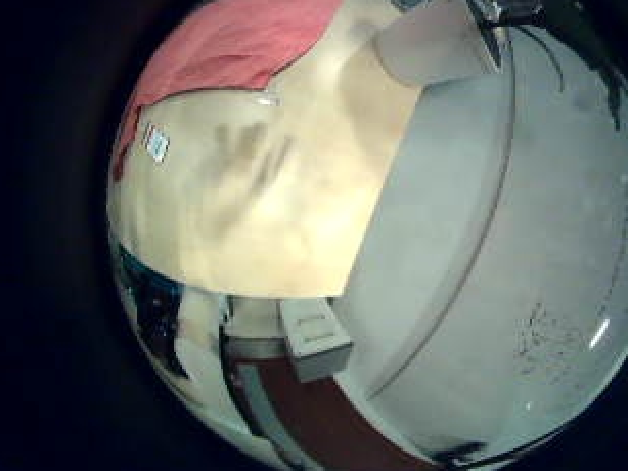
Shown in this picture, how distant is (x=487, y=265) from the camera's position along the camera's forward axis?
318mm

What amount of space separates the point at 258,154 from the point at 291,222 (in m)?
0.126

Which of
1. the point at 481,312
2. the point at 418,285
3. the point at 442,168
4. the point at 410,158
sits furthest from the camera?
the point at 410,158

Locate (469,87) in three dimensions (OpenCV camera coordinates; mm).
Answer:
(719, -797, 262)

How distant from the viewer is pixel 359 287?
1.036 metres

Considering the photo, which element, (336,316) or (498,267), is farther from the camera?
(336,316)

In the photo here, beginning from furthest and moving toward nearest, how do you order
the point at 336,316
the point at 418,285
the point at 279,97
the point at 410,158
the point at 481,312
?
the point at 336,316 > the point at 410,158 > the point at 418,285 > the point at 481,312 > the point at 279,97

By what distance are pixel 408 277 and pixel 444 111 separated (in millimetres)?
953

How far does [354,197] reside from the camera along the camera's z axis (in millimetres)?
303

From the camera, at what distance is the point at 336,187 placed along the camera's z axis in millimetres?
284

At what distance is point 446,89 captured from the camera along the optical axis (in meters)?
0.388

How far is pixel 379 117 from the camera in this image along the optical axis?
0.765 ft

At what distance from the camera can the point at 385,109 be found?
225mm

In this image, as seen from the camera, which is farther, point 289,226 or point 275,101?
point 289,226

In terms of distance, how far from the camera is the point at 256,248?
29.7cm

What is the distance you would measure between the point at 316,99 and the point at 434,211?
2.176 ft

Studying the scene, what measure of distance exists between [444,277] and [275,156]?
0.735 m

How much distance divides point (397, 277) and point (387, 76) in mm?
851

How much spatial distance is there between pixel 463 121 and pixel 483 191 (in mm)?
396

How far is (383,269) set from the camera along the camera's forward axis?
836 mm

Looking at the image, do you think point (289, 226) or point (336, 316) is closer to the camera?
point (289, 226)

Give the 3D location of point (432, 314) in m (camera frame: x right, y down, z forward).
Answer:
(0.498, 0.404, 0.538)

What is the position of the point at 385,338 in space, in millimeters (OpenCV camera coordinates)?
(365, 659, 800)
